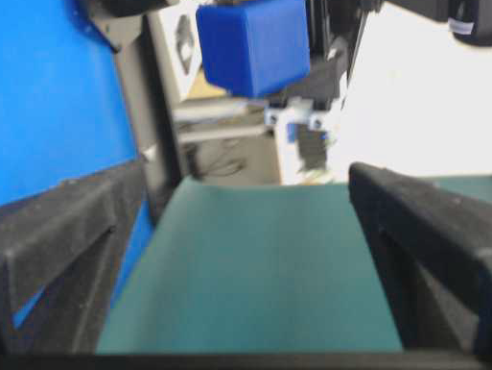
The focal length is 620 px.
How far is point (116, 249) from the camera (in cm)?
13.6
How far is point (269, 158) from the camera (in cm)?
307.2
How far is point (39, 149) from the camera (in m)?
0.59
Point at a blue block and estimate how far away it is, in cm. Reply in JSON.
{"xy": [252, 41], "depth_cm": 27.3}
